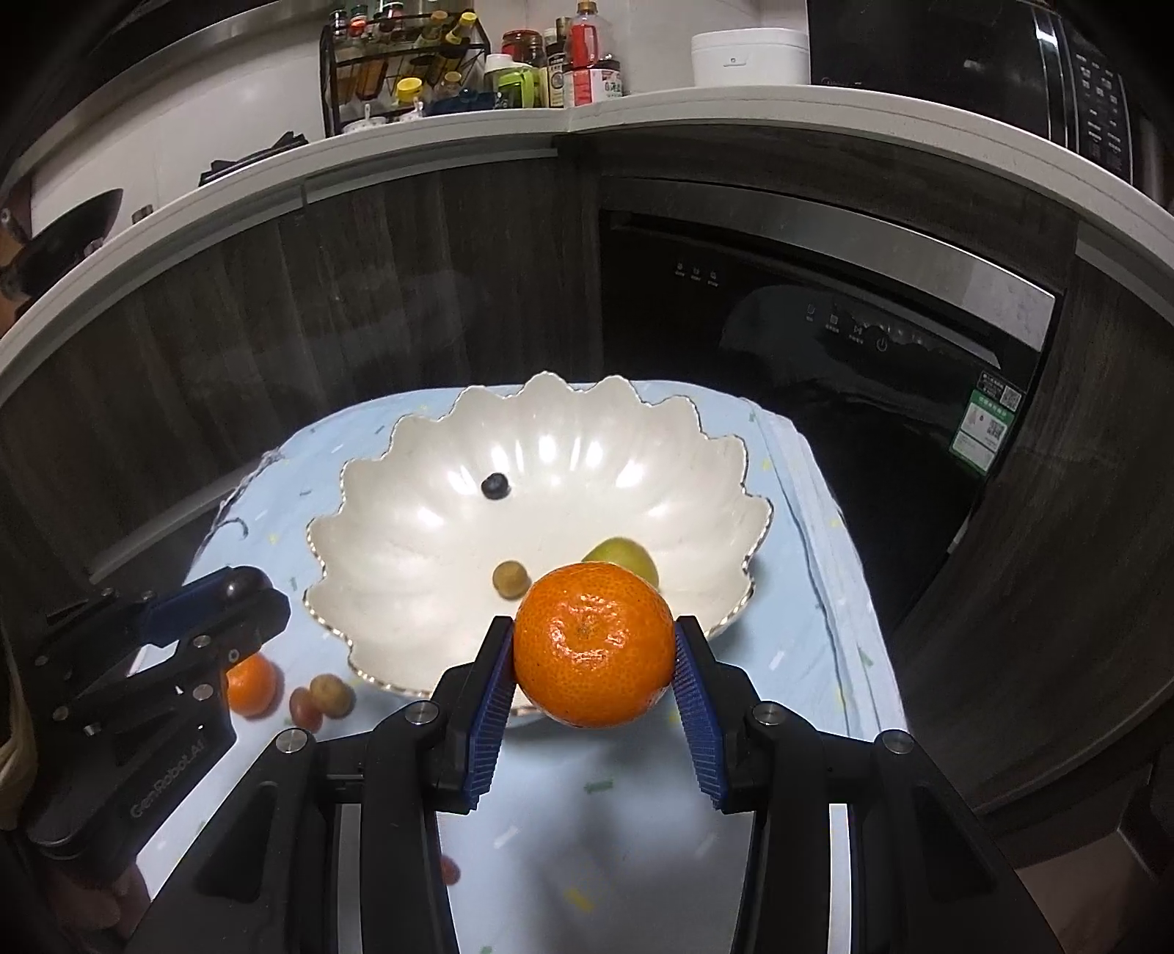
Q1. Going by the photo, to move the black dishwasher to where the mandarin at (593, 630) is, would you go right or left?
A1. Left

Q2. With the black dishwasher as reference, answer right or left: where is the blueberry in the image?
A2. Left

Q3. Toward the mandarin: does the black dishwasher go closer to the camera or farther from the camera?
A3. Closer

Q4. If the blueberry is the reference, is the mandarin farther from the camera or closer?
A4. Closer

